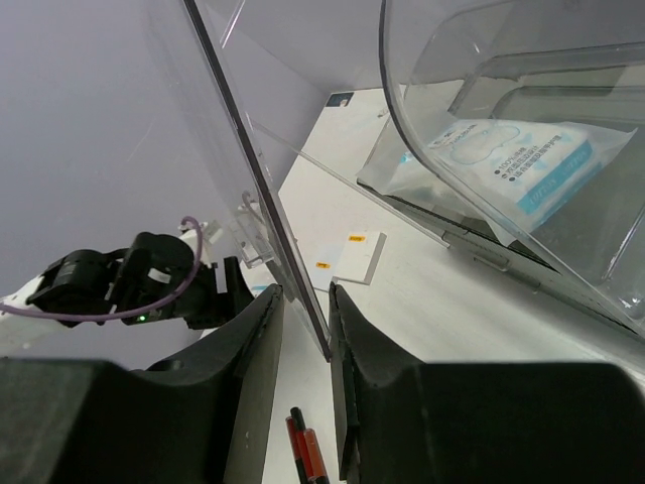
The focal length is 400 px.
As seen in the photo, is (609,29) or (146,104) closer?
(609,29)

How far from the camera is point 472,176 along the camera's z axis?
0.873 ft

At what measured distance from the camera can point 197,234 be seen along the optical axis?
56.2cm

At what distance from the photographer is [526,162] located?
246mm

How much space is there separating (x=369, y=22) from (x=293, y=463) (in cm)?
63.1

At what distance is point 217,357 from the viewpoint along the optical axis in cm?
7.9

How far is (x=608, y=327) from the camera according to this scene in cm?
31.1

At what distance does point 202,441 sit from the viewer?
0.193 feet

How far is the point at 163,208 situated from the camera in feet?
2.94

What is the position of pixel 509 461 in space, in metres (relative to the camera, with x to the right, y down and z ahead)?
(0.014, 0.016, 0.029)

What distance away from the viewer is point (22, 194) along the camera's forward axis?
77.5 centimetres

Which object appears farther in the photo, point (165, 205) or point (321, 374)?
point (165, 205)

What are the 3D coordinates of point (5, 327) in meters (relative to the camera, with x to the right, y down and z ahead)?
(-0.375, 0.093, 0.461)

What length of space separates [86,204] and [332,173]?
524mm

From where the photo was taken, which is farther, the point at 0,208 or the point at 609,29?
the point at 0,208

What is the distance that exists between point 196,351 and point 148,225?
0.89 m

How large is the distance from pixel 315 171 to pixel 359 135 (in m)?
0.13
